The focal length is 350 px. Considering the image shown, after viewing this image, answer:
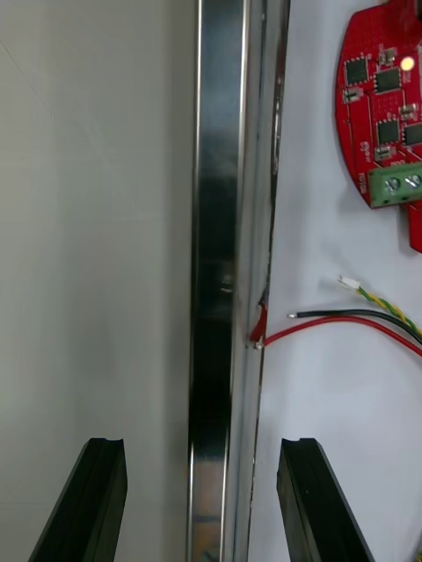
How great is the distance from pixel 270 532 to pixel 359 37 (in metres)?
0.17

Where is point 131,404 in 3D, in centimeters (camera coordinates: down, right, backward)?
(4.5, -2.6, -12.7)

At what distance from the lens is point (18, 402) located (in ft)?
0.42

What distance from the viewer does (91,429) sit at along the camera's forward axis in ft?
0.43

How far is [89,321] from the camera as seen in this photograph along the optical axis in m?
0.12

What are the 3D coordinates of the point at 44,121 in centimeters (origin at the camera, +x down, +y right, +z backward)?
(-4.8, -4.8, -10.4)

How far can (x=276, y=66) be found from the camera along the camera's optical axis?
9.7 centimetres

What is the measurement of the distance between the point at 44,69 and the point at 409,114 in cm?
10.6

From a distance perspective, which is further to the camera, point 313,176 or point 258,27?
point 313,176

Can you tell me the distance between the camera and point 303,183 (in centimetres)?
10.5

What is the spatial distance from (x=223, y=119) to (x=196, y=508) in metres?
0.10

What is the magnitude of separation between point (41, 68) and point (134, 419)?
4.69 inches

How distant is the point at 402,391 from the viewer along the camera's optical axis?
121 mm

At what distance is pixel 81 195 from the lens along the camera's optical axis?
0.11 metres

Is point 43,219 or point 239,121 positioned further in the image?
point 43,219

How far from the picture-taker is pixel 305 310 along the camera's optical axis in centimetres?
11.5

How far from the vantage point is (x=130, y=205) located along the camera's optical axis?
0.11 m

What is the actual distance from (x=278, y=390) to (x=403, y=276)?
5.6cm

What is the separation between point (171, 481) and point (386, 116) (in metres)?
0.15

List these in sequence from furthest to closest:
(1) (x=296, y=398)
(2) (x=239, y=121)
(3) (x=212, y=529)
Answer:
(1) (x=296, y=398) → (3) (x=212, y=529) → (2) (x=239, y=121)

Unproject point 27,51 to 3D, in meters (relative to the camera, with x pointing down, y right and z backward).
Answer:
(-0.067, -0.051, -0.100)

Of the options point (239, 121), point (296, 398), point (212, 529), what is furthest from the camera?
point (296, 398)

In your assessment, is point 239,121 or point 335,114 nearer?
point 239,121
